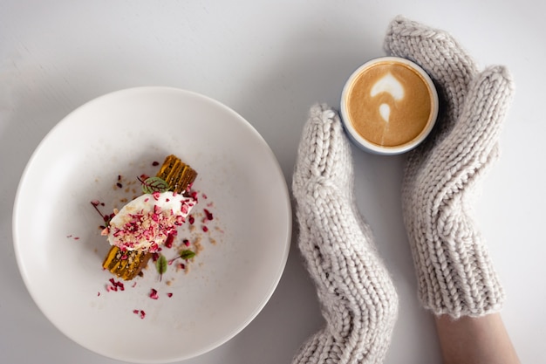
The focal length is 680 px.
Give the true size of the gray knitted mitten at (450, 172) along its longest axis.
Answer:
245 millimeters
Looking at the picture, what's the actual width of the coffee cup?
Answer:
85 millimeters
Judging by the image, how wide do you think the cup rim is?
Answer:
85 millimeters
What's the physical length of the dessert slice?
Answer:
113 millimeters
